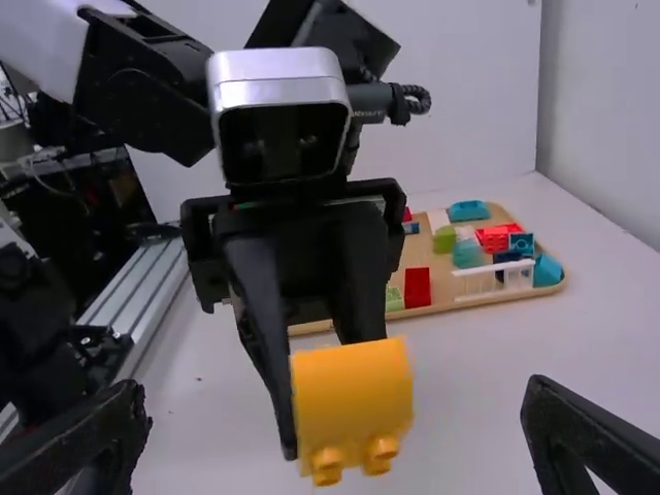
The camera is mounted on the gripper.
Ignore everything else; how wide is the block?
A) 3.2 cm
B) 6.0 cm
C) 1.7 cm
A
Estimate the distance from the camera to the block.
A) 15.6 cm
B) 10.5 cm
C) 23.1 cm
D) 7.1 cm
B
